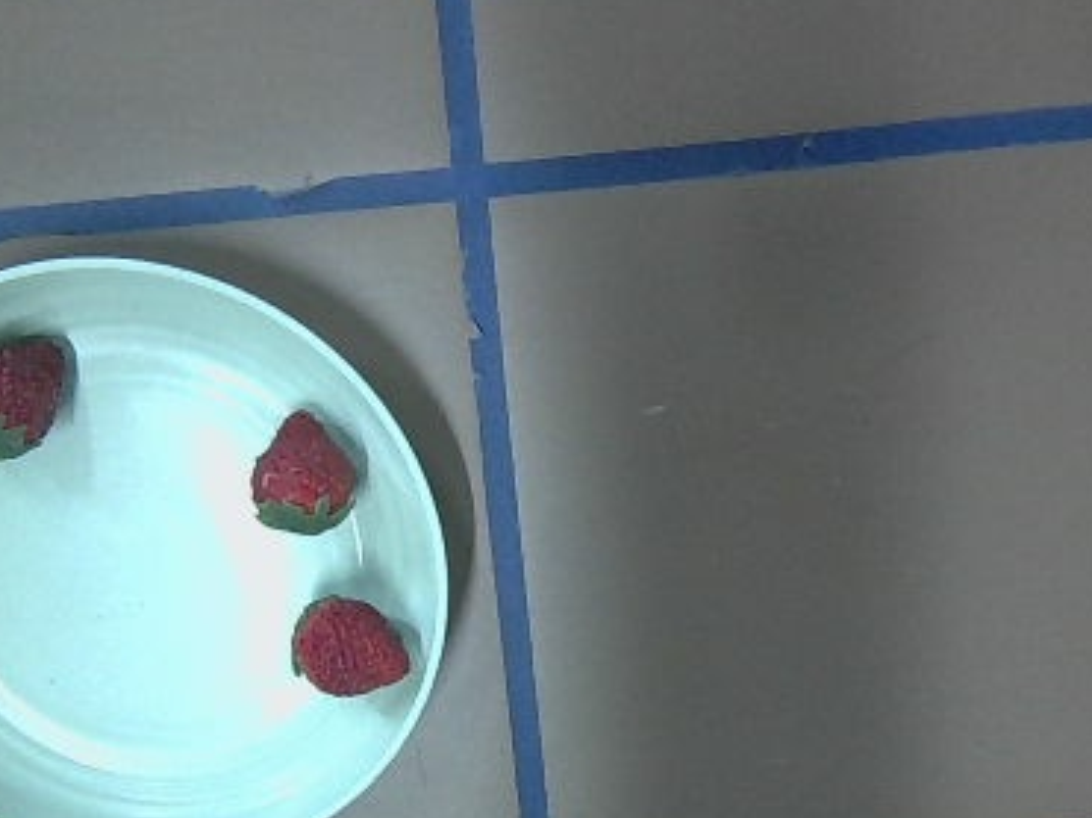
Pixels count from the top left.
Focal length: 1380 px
<question>Should the robot plan a wider path for the strawberry at (345, 645) than for the plate at (57, 628)? Return JSON.</question>
<answer>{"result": "no"}</answer>
<question>Would the gripper need to open less wide for the strawberry at (345, 645) than for the plate at (57, 628)? Return JSON.</question>
<answer>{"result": "yes"}</answer>
<question>If the goal is to get the strawberry at (345, 645) farther from the photo's vertical midline, should I tap its left or right side? Return JSON.</question>
<answer>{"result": "right"}</answer>
